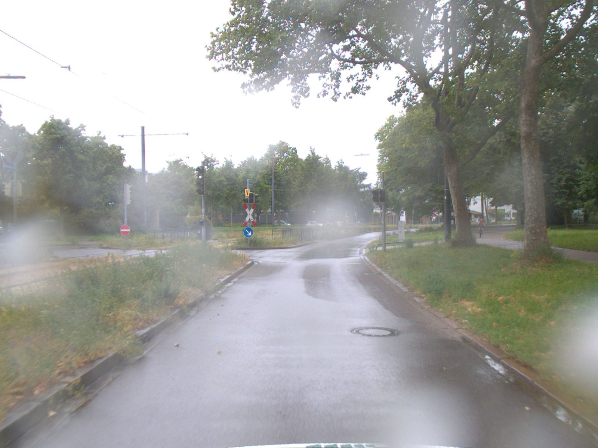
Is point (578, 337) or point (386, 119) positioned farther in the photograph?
point (386, 119)

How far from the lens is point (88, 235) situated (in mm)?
58087

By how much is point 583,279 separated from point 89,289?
9180 mm

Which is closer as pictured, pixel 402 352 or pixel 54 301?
pixel 402 352

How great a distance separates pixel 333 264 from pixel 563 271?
9.96 m

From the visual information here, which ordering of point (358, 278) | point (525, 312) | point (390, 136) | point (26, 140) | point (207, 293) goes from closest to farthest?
point (525, 312)
point (207, 293)
point (358, 278)
point (26, 140)
point (390, 136)

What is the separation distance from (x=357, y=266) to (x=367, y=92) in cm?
685

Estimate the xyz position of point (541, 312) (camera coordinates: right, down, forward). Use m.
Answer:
(3.66, 1.28, 9.00)

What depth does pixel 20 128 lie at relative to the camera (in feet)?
153

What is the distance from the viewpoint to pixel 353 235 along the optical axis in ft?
201

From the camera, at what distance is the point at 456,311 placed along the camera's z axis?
32.5 ft

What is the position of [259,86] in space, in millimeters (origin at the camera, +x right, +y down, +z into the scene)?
(-1250, -4223, 19460)

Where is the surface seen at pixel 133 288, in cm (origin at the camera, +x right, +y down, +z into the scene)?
(-255, 96, 946)

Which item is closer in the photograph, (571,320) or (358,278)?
(571,320)

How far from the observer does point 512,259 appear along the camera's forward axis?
57.1 ft

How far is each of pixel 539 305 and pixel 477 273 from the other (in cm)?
562

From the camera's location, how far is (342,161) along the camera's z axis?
6698cm

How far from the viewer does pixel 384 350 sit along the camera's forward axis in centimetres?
744

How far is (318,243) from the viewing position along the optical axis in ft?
147

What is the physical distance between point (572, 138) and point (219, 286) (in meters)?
18.3

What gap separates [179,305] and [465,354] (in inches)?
190

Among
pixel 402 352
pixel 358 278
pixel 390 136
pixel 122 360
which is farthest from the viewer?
pixel 390 136

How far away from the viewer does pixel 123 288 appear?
951cm
